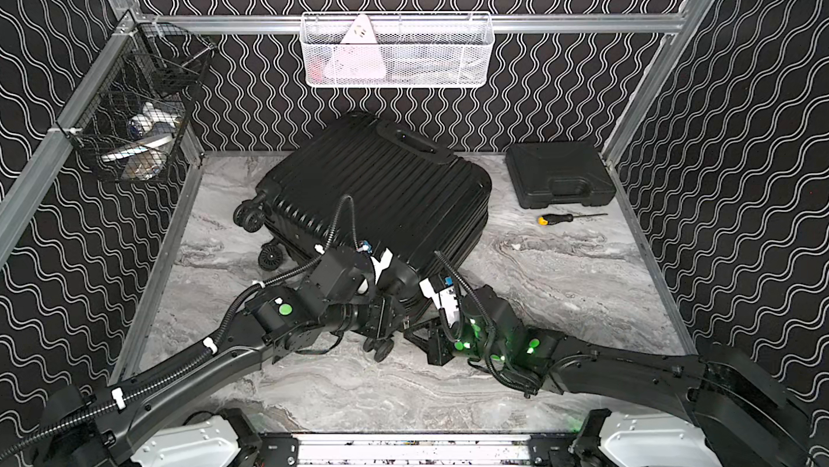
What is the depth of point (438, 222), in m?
0.806
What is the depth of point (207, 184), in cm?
116.4
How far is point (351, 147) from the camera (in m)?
0.942
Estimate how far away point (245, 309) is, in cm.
53.0
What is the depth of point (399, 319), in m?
0.726
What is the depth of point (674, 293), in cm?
100.2
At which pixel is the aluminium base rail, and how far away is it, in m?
(382, 463), 0.766 m
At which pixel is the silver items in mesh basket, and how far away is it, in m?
(148, 132), 0.868 m
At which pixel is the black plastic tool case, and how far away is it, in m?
(540, 174), 1.116 m
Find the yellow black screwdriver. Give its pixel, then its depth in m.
(543, 219), 1.064 m
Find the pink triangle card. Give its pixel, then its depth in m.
(358, 56), 0.875 m
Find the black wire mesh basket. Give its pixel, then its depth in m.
(126, 127), 0.859 m
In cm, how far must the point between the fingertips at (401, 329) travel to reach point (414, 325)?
4.0
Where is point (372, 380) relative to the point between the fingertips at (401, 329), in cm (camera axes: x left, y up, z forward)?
5.4, -11.4, 4.8
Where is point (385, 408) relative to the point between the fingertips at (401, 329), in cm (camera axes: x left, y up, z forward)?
3.1, -15.3, 1.6
